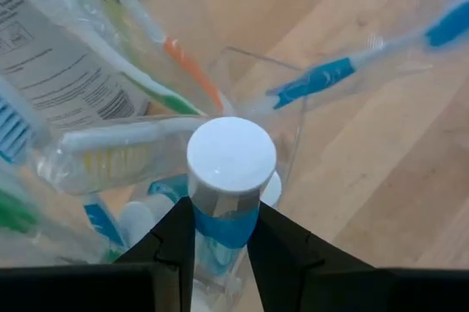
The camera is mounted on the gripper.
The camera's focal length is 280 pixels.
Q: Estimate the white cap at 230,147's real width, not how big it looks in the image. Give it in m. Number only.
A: 0.024
